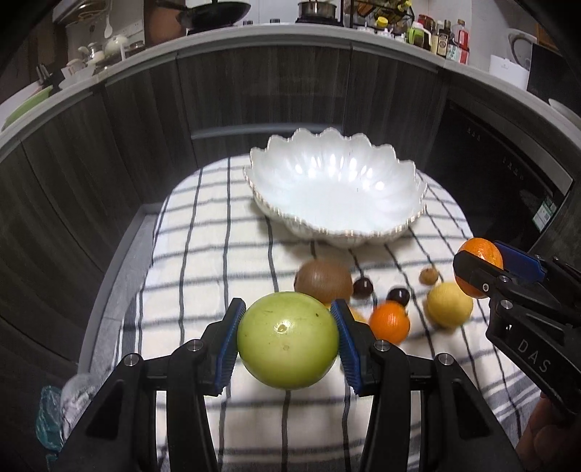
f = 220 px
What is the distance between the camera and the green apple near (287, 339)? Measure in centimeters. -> I'd estimate 8 centimeters.
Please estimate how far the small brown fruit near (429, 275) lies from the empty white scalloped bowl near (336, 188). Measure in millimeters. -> ~215 millimeters
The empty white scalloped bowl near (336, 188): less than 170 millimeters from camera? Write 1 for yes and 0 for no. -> 0
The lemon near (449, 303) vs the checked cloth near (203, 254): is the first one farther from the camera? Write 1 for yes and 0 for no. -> 0
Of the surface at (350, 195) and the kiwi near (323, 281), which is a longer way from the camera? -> Probably the surface at (350, 195).
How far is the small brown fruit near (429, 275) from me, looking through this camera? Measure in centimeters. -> Roughly 25 centimeters from the viewpoint.
